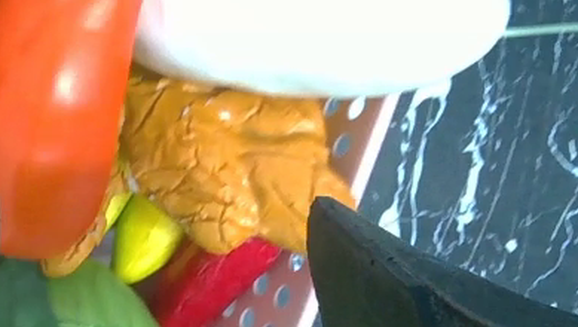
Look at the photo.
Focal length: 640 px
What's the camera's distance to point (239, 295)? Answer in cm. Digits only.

25.2

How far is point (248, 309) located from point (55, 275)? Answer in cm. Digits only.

8.2

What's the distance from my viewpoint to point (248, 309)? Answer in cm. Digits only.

24.8

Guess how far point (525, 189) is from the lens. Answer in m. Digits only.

0.382

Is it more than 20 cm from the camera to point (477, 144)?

Yep

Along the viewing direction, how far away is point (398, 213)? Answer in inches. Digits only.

13.6

